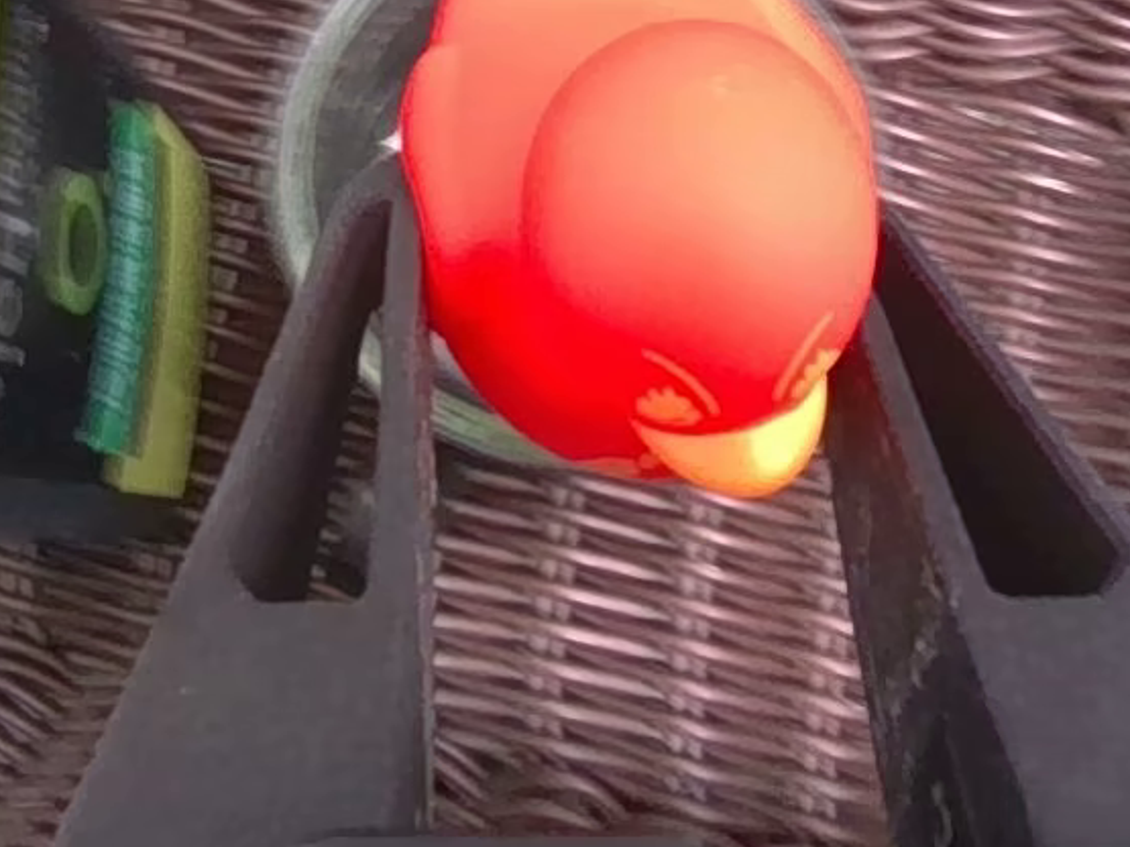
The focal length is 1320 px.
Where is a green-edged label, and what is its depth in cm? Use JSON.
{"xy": [37, 249], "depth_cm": 13.6}
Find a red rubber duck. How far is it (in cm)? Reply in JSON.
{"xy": [644, 176], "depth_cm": 9.4}
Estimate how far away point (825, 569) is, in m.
0.214
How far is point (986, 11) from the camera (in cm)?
20.9
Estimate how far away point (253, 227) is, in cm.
22.2
